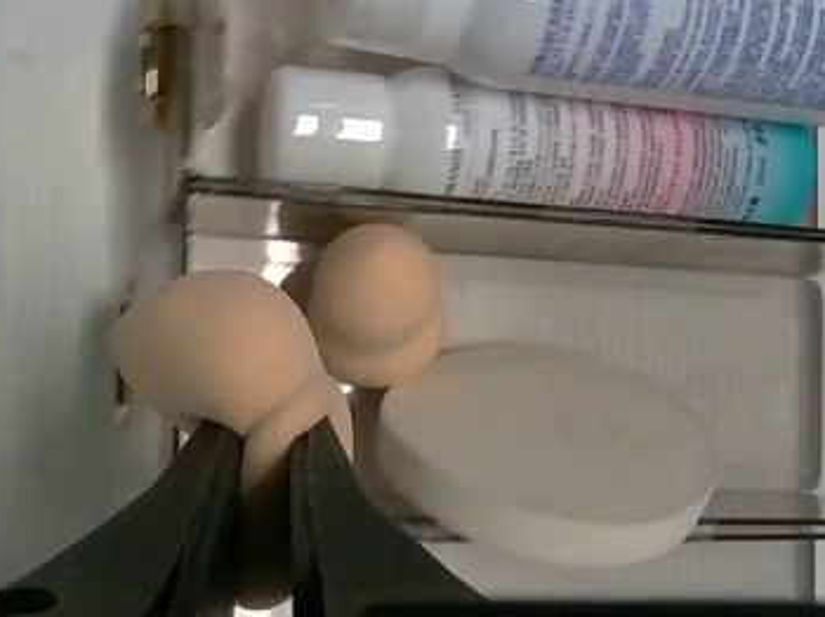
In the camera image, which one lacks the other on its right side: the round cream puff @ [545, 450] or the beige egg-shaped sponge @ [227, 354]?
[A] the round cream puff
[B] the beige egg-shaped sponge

A

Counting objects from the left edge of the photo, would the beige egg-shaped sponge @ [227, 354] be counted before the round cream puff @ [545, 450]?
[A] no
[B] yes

B

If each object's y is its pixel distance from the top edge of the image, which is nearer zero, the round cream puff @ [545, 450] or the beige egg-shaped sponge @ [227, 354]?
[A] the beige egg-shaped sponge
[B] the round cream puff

A

